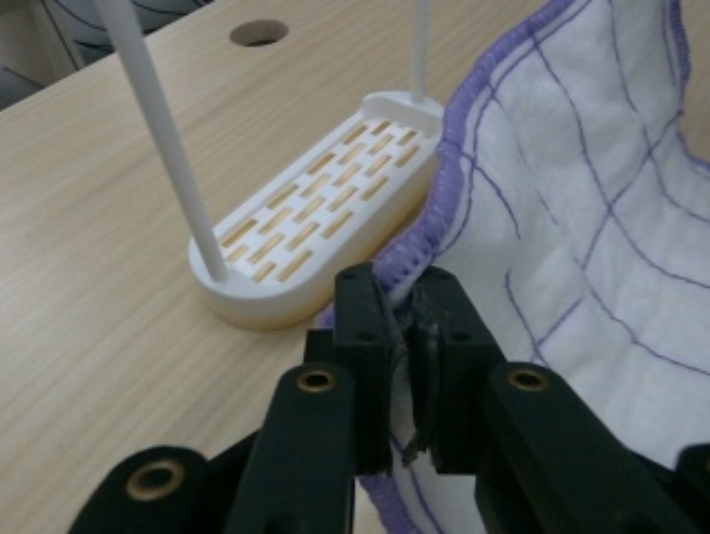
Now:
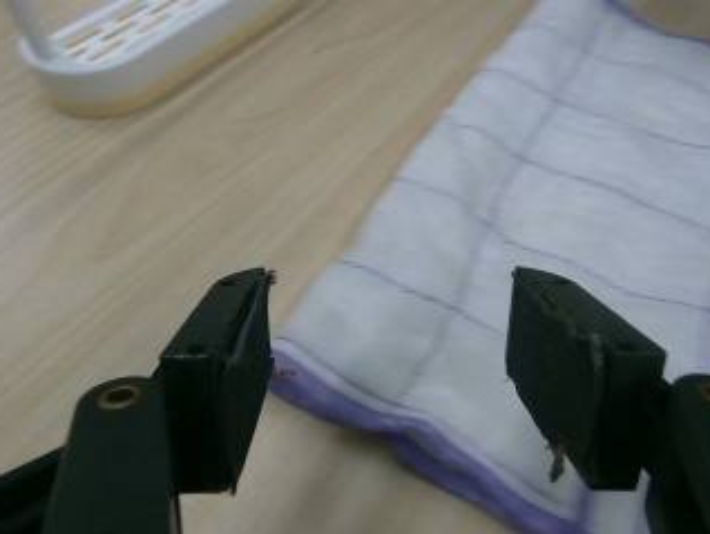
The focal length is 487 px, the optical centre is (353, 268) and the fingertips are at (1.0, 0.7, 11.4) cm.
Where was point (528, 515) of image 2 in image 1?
out of view
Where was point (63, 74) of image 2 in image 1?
[242, 298]
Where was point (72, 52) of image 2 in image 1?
[234, 252]
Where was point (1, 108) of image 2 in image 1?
[161, 316]
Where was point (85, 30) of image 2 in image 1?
[242, 221]
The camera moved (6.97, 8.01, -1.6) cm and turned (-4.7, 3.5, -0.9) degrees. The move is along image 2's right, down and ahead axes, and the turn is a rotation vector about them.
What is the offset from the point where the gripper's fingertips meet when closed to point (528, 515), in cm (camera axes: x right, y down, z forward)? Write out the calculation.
Same point in image 1: out of view, so can't triangulate
Depth by eye ≈ 13.4 cm
Right of the camera = (x - centre x) * depth / focal length = (528 - 353) * 13.4 / 487 = 4.8 cm
Down from the camera = (y - centre y) * depth / focal length = (515 - 268) * 13.4 / 487 = 6.8 cm
From the fingertips = (right, down, depth) - fingertips = (4.8, 6.8, 13.4) - (1.0, 0.7, 11.4) = (3.8, 6.1, 2.0) cm
Between the fingers? no
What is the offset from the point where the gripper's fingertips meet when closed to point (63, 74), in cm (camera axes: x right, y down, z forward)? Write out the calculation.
Same point in image 1: (242, 298)
Lens distortion: small
With the camera's turn undone = (242, 298) rotated by (4.7, -3.5, 0.9) degrees = (210, 256)
Shift in y = 256 - 74 = 182 px
Pixels from centre = 256 - 268 = -12 px
Depth = (focal length * move down - pixels from centre * move ahead) / shift = (487 * 8.01 - (-12) * (-1.6)) / 182 = (3900.87 - 19.2) / 182 = 3881.67 / 182 = 21.3 cm
Right of the camera ≈ -12.8 cm
Down from the camera ≈ -8.6 cm
From the fingertips = (right, down, depth) - fingertips = (-12.8, -8.6, 21.3) - (1.0, 0.7, 11.4) = (-13.8, -9.3, 9.9) cm
Between the fingers? no
